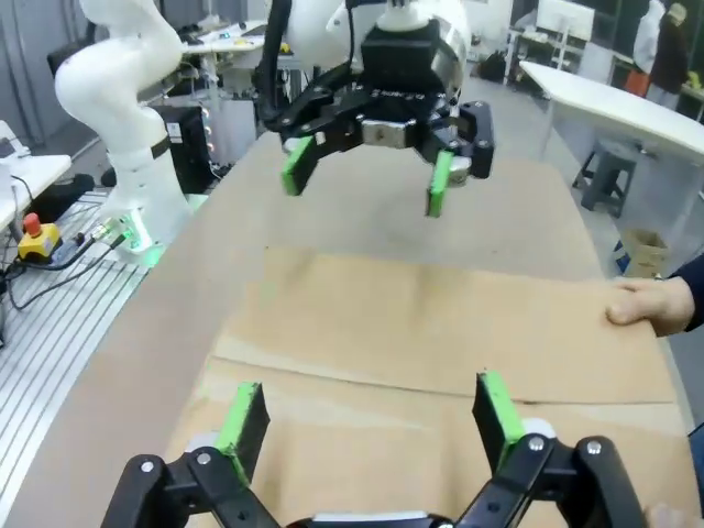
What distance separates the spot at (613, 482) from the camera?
7.2 cm
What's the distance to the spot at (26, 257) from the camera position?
63.4 cm
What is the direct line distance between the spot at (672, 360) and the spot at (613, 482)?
191.1 cm
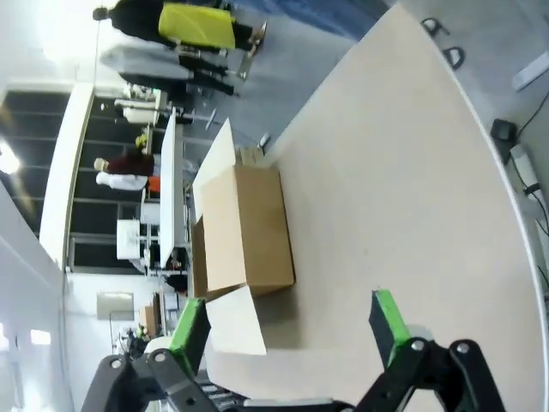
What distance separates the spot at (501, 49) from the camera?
82.6 cm
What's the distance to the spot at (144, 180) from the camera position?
507.4 cm
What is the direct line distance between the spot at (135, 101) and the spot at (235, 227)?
497.7 cm
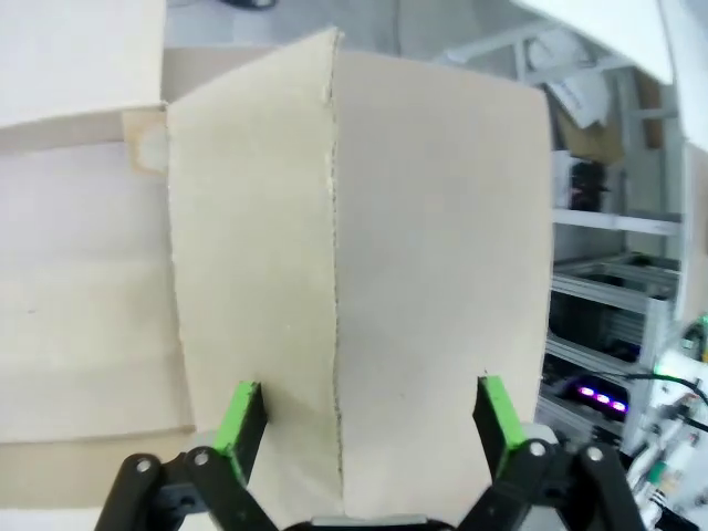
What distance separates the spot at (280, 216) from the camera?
13.1 cm
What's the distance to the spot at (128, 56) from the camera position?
16.6 cm
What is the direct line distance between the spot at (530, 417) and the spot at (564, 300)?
117.4 cm
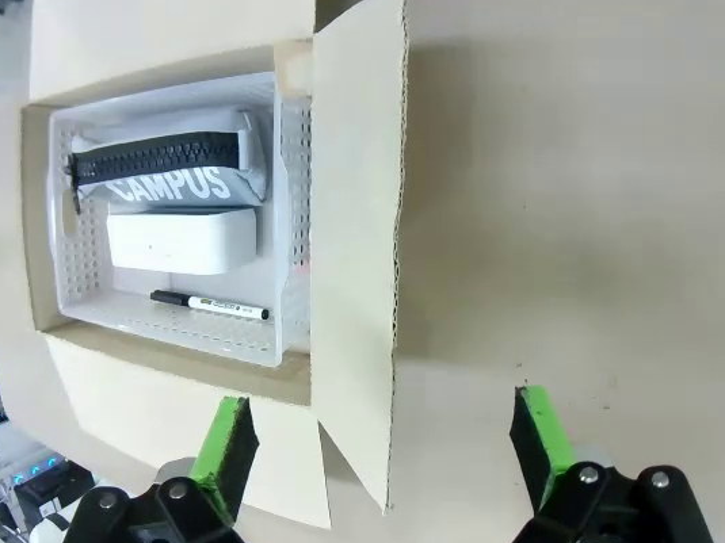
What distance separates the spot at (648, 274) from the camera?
32.0 cm
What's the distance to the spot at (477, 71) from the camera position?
32.4 cm
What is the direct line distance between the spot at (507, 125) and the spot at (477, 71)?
4.5 cm
